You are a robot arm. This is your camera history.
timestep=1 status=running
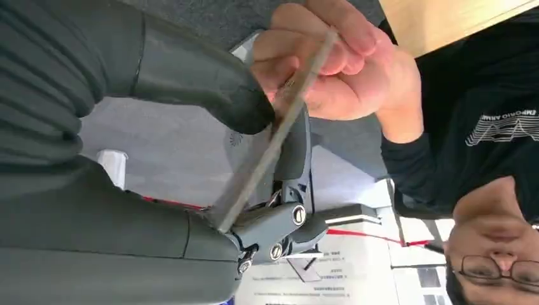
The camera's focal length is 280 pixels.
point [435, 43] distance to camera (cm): 46
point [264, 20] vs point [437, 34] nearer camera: point [437, 34]
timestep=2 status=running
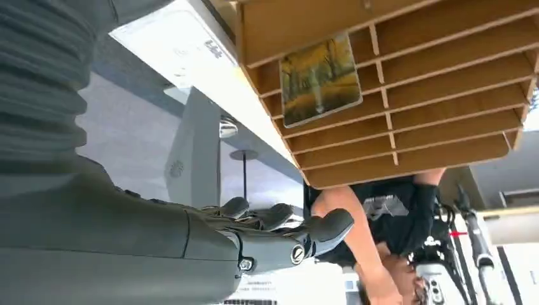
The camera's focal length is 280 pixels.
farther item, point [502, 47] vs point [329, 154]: point [329, 154]
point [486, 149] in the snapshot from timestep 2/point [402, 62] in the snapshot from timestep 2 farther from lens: point [486, 149] in the snapshot from timestep 2
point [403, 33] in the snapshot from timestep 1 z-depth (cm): 44
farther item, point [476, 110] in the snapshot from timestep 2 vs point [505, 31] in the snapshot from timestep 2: point [476, 110] in the snapshot from timestep 2
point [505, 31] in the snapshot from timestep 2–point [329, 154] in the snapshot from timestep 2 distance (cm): 17
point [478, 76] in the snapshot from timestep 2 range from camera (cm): 21
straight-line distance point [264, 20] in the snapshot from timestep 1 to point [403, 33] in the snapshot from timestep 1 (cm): 90
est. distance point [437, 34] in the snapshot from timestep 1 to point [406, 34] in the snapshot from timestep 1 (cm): 5
